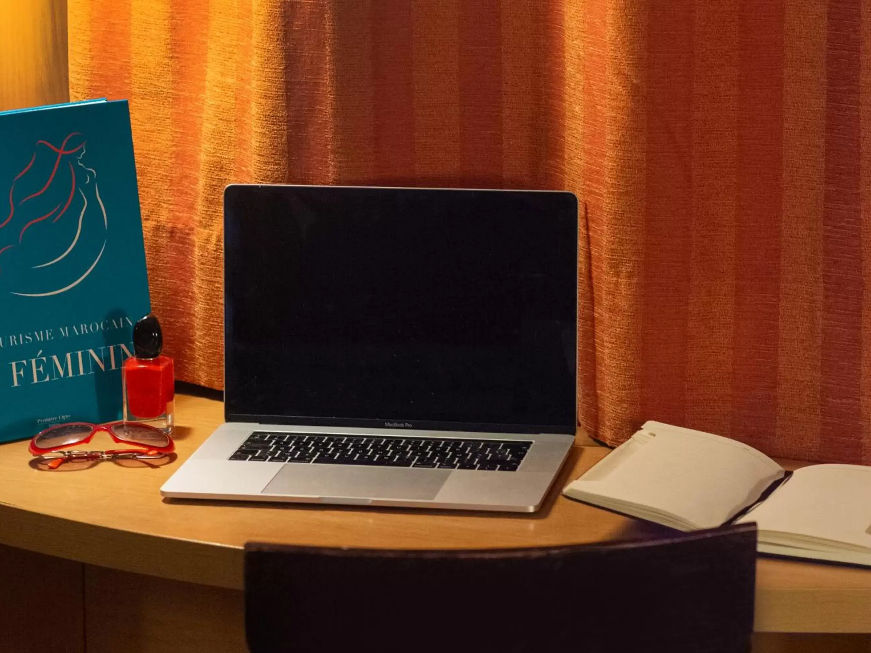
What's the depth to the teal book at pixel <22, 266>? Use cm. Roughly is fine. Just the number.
186

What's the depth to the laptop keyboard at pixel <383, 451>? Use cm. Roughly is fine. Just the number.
180

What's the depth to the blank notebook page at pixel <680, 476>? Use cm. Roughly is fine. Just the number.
168

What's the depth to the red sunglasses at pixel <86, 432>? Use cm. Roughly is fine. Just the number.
186

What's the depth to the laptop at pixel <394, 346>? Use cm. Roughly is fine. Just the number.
186

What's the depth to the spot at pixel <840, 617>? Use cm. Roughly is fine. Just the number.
156

